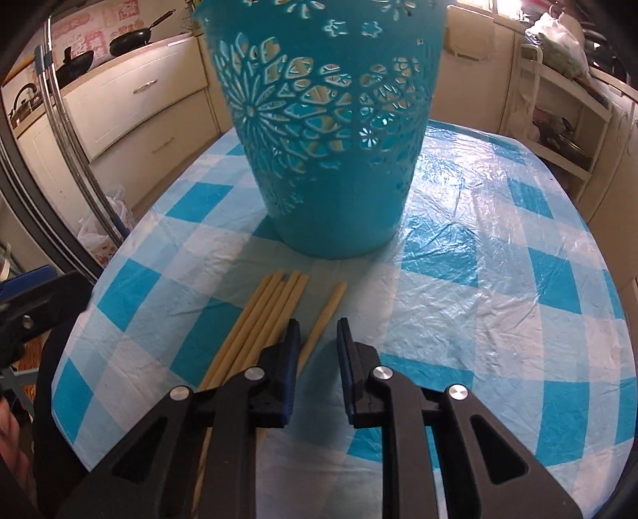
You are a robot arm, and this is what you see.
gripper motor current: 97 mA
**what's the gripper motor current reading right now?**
the gripper motor current is 97 mA.

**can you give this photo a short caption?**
a robot gripper reaches toward some wooden sticks on a checked tablecloth in a kitchen.

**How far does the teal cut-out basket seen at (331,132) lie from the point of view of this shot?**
86 millimeters.

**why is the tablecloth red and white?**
it's actually blue and white

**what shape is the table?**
round

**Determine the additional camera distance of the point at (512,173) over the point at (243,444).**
164 millimeters.

